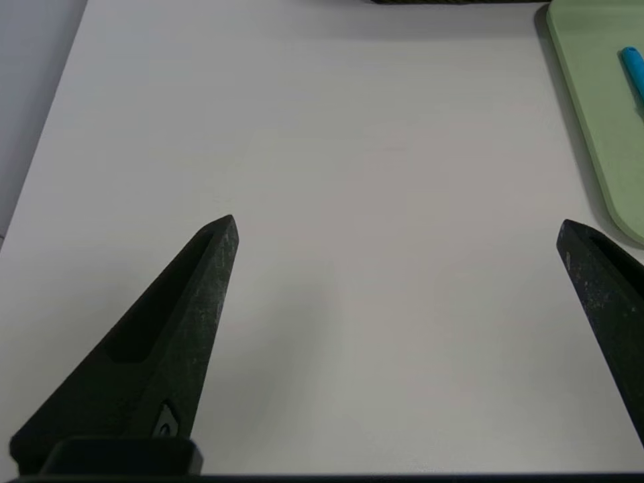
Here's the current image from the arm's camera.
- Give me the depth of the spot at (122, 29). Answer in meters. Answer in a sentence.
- Relative to the camera, the spot at (122, 29) sits at a depth of 0.407 m.
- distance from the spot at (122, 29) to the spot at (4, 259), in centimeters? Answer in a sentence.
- The segment joining the spot at (122, 29) and the spot at (4, 259) has a length of 22.8 cm.
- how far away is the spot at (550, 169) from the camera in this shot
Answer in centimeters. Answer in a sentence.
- The range from the camera to the spot at (550, 169) is 31.7 cm.
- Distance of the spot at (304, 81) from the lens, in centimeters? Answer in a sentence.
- Seen from the camera, the spot at (304, 81) lies at a depth of 36.8 cm.
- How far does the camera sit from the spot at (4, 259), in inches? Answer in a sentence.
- From the lens, the spot at (4, 259) is about 12.2 in away.
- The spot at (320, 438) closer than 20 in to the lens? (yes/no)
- Yes.
